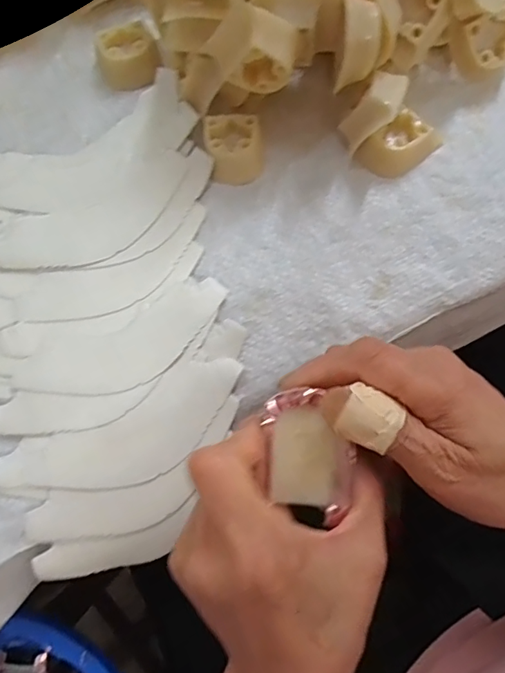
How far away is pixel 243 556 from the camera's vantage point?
16.7cm

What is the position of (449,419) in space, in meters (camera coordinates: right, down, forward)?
(0.075, 0.032, 0.187)

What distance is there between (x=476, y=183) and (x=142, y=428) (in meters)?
0.233

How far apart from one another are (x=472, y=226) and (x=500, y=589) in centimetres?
21.9

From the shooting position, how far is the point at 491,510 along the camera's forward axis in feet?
0.626

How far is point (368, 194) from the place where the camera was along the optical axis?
0.943 feet

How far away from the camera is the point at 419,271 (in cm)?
27.5

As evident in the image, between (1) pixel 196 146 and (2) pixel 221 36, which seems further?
(1) pixel 196 146

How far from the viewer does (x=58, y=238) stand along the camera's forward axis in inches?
10.92

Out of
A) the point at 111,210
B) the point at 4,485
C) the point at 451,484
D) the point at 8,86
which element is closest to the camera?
the point at 451,484

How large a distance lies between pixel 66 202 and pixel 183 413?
14.0 centimetres

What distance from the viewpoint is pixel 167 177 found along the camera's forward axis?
0.286 m

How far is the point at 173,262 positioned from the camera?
275mm

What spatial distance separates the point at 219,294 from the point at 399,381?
11.6 cm

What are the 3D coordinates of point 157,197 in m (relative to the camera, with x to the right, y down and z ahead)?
(-0.055, -0.080, 0.284)

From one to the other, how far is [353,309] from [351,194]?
0.233 feet

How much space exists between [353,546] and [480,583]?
165 mm

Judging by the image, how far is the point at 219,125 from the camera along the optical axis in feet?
0.939

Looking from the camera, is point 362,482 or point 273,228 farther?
point 273,228

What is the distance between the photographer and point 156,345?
0.259 meters

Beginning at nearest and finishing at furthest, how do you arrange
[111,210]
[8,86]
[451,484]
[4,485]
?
[451,484], [4,485], [111,210], [8,86]

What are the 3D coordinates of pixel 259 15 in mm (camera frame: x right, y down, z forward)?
(3, -150, 230)
